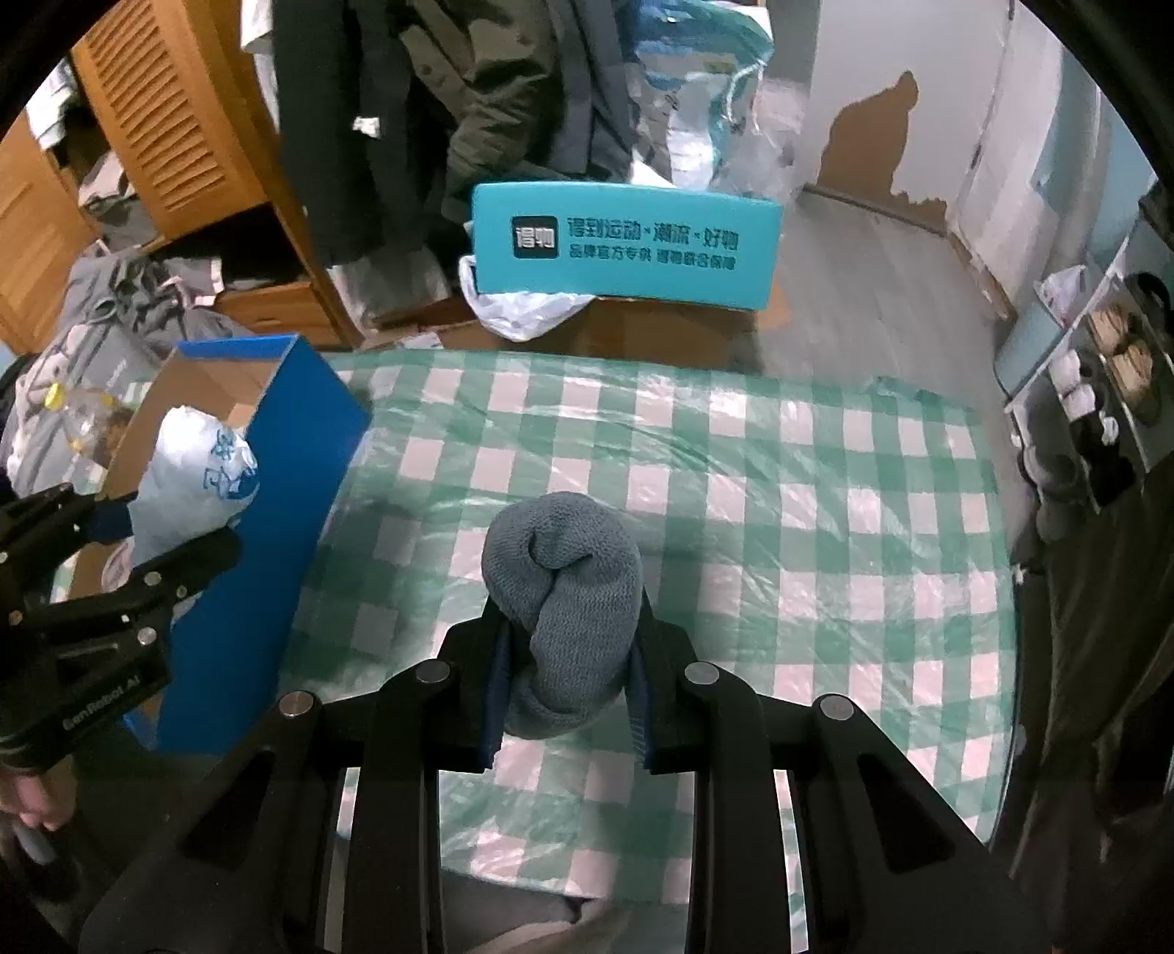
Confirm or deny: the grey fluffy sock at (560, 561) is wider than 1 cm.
Yes
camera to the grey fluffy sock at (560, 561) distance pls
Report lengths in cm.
9.6 cm
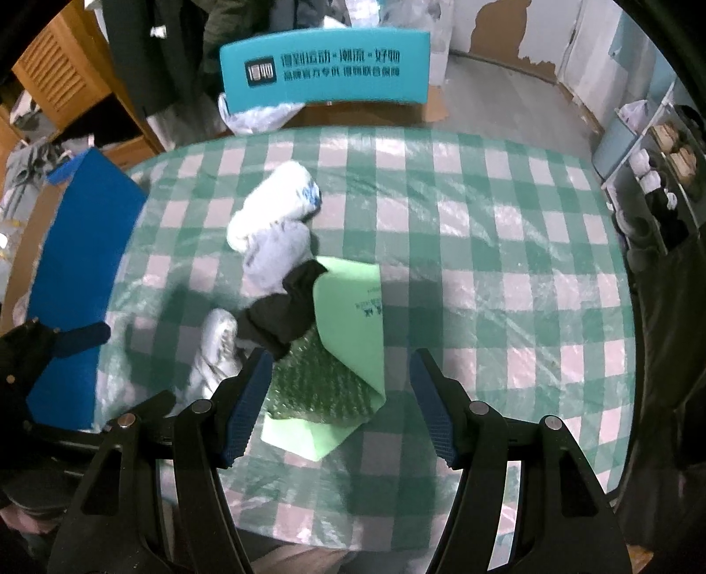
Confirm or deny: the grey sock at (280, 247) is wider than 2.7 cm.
Yes
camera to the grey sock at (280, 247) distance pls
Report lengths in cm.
19.6 cm
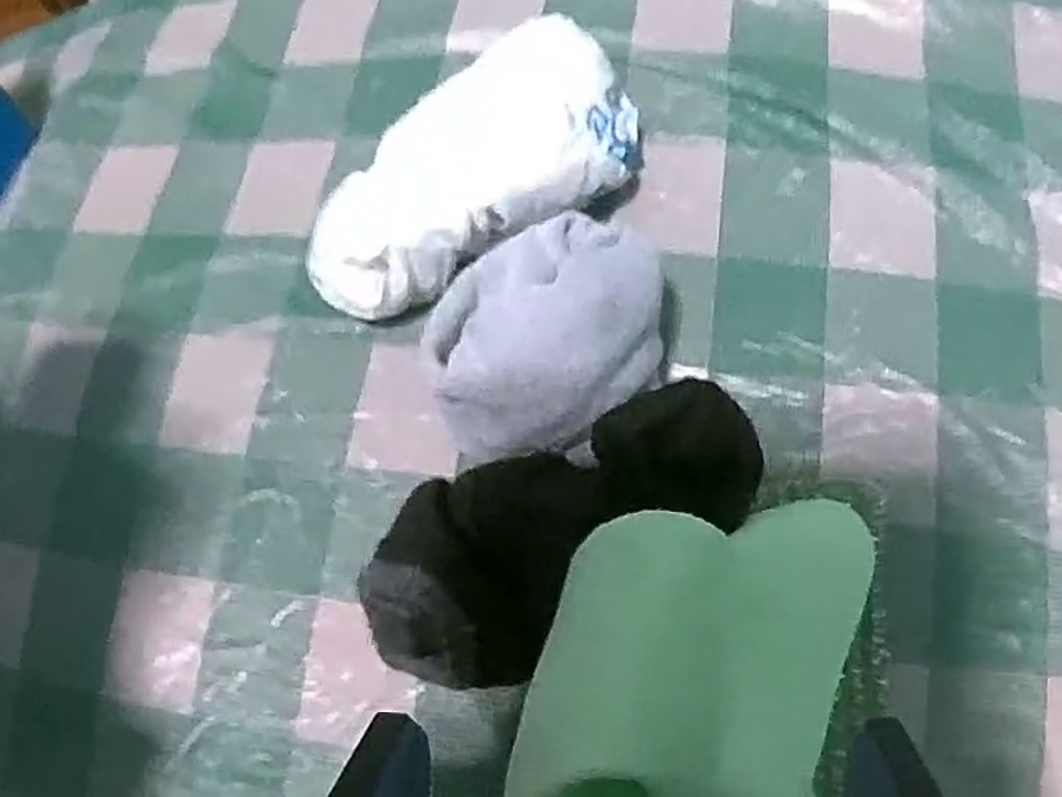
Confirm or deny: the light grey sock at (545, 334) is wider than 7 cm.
No
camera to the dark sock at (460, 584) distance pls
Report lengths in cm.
15.7 cm
